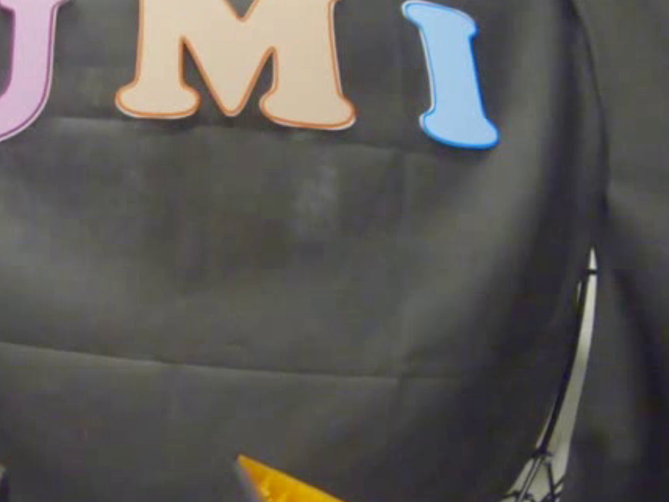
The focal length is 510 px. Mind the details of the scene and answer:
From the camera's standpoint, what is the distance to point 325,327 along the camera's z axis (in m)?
0.728

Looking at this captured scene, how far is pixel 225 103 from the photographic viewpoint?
696 mm

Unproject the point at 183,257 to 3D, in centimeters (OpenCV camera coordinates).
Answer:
(-20.5, 0.9, 67.8)

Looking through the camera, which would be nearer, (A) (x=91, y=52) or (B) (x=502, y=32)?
(A) (x=91, y=52)

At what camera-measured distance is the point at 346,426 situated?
734mm

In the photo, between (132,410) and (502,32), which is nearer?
(132,410)

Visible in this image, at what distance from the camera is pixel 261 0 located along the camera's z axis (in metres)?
0.715

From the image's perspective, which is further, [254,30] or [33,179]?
[254,30]

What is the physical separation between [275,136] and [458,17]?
467 millimetres

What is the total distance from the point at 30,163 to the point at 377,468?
2.476ft

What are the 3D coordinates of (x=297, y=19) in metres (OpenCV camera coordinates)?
(-0.024, -0.410, 0.734)

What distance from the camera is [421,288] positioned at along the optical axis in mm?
776

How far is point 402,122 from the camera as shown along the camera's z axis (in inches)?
30.96

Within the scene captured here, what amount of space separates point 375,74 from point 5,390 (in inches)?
31.18

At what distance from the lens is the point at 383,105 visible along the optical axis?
778 millimetres

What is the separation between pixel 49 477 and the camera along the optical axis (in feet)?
2.001

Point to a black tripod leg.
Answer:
[541, 476]

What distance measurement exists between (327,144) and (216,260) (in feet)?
0.832
